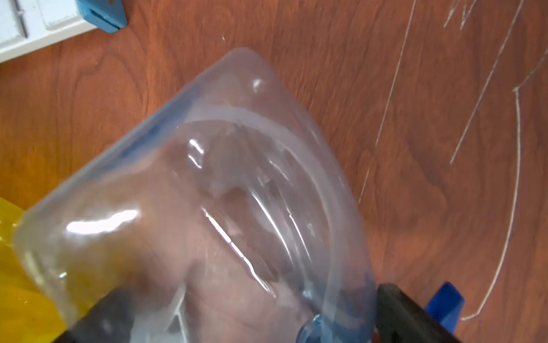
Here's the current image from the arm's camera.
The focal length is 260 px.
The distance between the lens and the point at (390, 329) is 0.10 m.
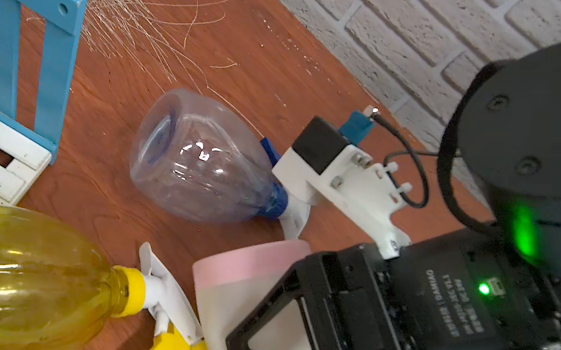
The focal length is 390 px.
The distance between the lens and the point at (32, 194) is 0.27 m.
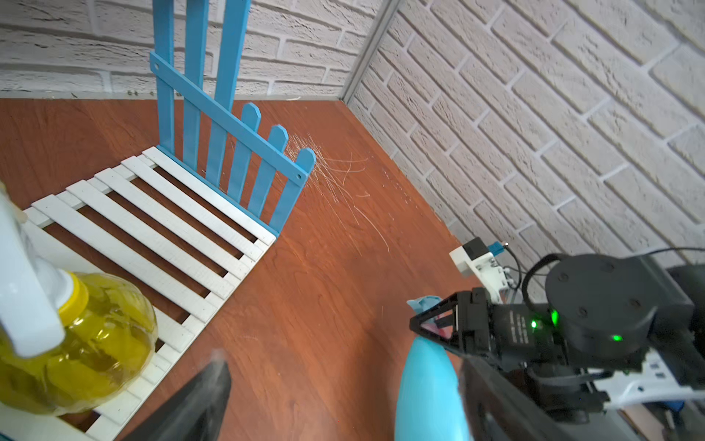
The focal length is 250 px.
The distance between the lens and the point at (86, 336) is 0.15 m.
